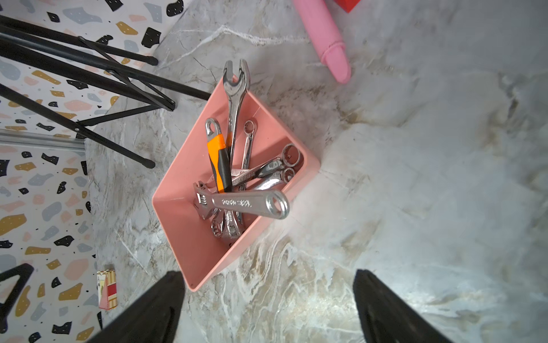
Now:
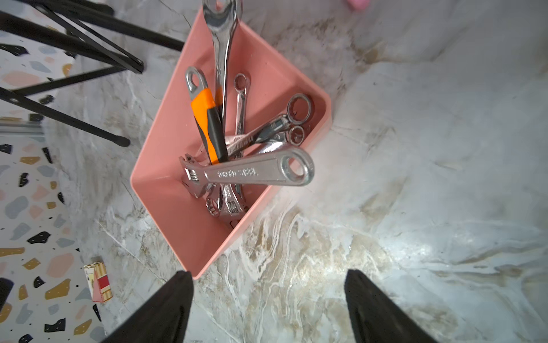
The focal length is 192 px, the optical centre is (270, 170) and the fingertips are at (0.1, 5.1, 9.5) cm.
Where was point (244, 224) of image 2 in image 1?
[239, 247]
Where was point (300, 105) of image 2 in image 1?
[292, 151]
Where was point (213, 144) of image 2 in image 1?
[221, 176]
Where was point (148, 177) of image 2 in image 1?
[167, 197]
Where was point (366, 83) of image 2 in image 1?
[348, 138]
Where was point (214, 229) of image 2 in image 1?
[215, 249]
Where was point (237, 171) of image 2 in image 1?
[236, 201]
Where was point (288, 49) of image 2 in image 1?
[288, 105]
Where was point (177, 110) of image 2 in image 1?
[198, 145]
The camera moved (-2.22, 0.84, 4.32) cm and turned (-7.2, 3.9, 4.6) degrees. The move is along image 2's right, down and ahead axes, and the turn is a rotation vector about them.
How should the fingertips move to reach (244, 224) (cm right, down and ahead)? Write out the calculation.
In image 1: (239, 247)
Lens distortion: small, but non-square pixels can throw off triangulation
Depth ~ 20.1 cm
Right of the camera ~ -2.7 cm
Down from the camera ~ 5.3 cm
Offset = (right, down, depth) - fingertips = (-2.7, 5.3, 20.1) - (0.1, 5.1, 9.5) = (-2.8, 0.2, 10.6) cm
Between the fingers? no
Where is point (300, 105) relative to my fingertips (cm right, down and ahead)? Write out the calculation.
In image 1: (292, 151)
Lens distortion: small
Corrected for the turn = (292, 151) rotated by (7.2, -3.9, -4.6) degrees = (277, 125)
Parallax in x = 277 - 300 = -23 px
Pixels from centre = 277 - 270 = 7 px
Depth = (focal length * move right - pixels from centre * move ahead) / parallax = (192 * (-2.22) - 7 * 4.32) / (-23) = (-426.24 - 30.24) / (-23) = -456.48 / (-23) = 19.8 cm
Right of the camera ~ 3.1 cm
Down from the camera ~ -6.3 cm
Offset = (right, down, depth) - fingertips = (3.1, -6.3, 19.8) - (0.1, 5.1, 9.5) = (3.0, -11.4, 10.3) cm
Between the fingers? no
